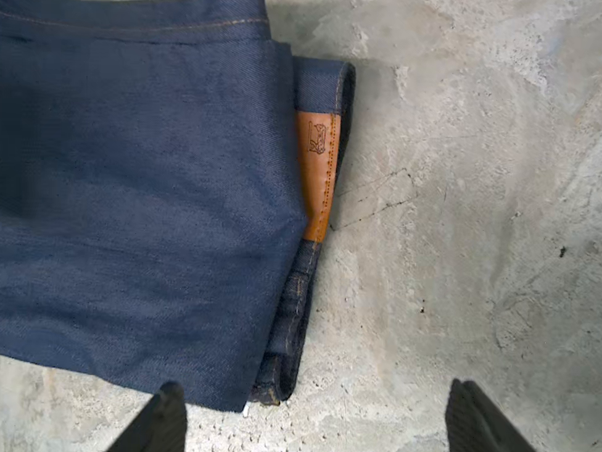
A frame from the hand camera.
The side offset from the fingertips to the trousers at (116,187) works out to 125mm to the left.
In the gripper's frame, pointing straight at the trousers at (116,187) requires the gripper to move down.
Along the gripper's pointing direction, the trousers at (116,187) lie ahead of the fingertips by 176mm.
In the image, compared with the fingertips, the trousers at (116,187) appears higher.
